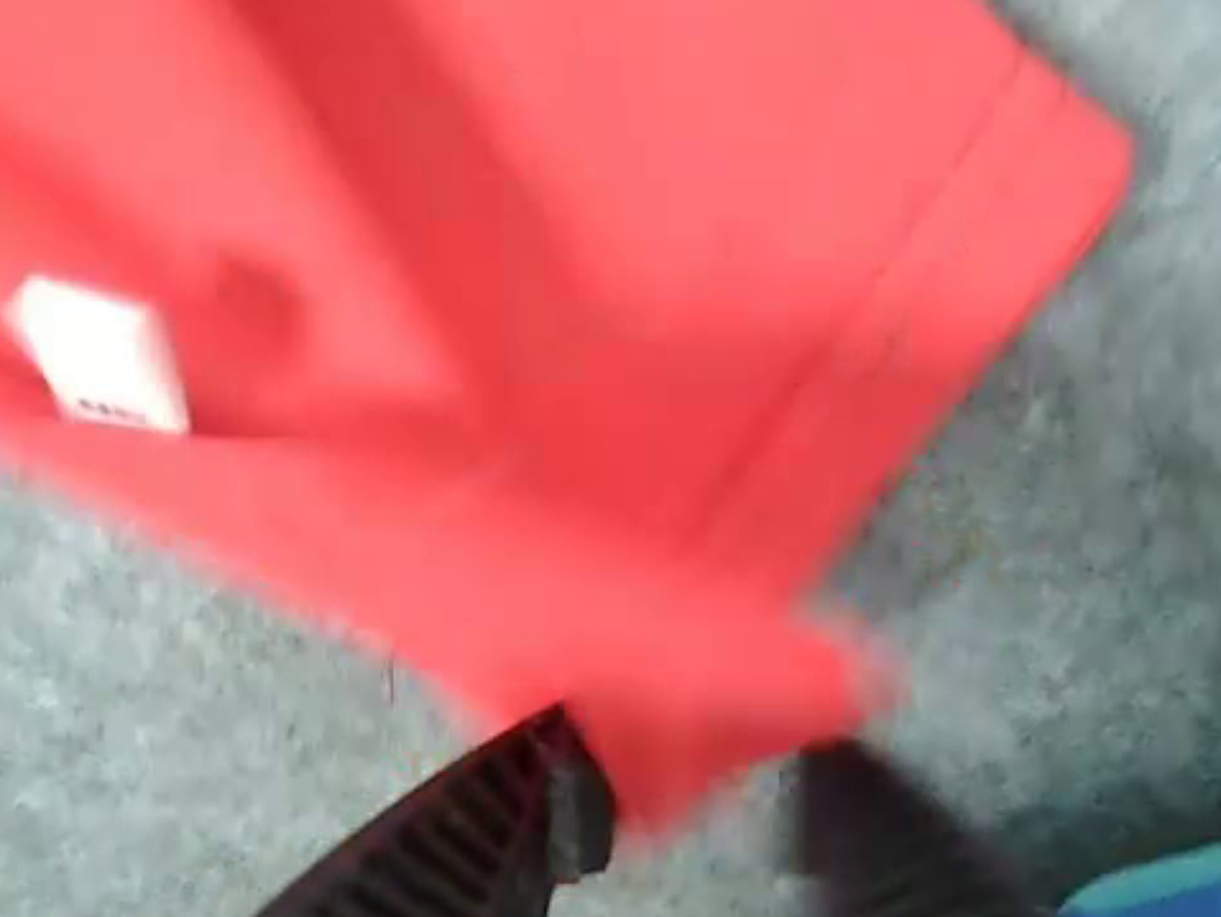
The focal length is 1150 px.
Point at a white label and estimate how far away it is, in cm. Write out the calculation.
Location: (100, 348)
Opposite edges: (20, 337), (178, 377)
Size in the image = √((178 − 20)² + (377 − 337)²) = 163 px
Physical size ≈ 2.2 cm
Depth = focal length × physical size / size in the image = 1150 × 2.2 / 163 = 15.5 cm
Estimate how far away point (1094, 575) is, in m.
0.183
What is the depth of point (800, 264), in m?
0.155
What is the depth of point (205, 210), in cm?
14.7
